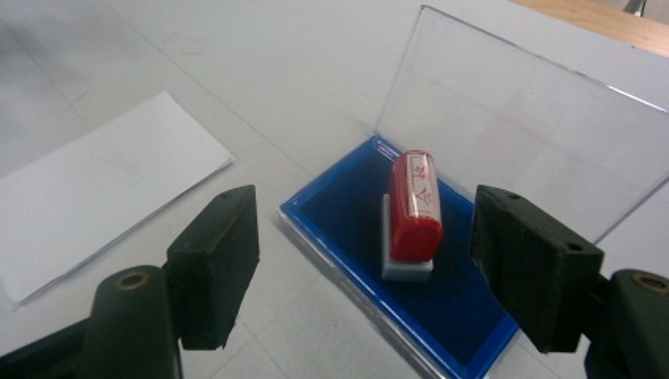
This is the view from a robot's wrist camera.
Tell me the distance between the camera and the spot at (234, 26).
Roughly 346 mm.
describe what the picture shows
A black two-fingered gripper is positioned around a red stamp sitting on a blue ink pad with its clear lid open, with white paper nearby on a pale surface.
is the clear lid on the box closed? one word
Open
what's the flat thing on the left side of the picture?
It looks like a stack of blank white paper.
